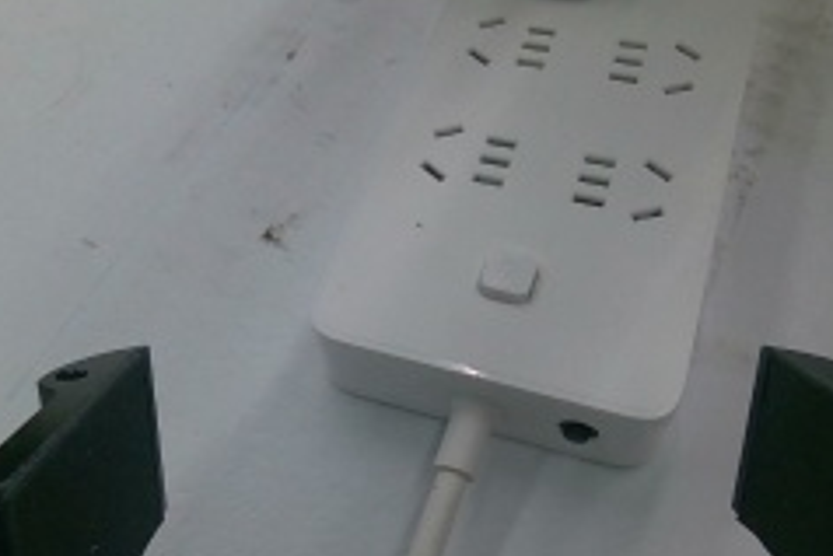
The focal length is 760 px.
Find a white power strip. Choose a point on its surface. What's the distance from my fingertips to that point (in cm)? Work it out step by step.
Where the fingertips would meet: at (446, 431), depth ≈ 11.4 cm
White power strip: at (512, 291), depth ≈ 17.3 cm
Ahead = object depth - fingertip depth = 17.3 - 11.4 = 5.9 cm
Right of the fingertips ≈ 2.0 cm
Down from the fingertips ≈ -2.8 cm
Total distance = sqrt(ahead^2 + right^2 + down^2) = sqrt(5.9^2 + 2.0^2 + (-2.8)^2) = 6.8 cm
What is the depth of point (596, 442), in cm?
17.4
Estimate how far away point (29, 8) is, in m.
0.288
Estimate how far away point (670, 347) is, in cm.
16.6
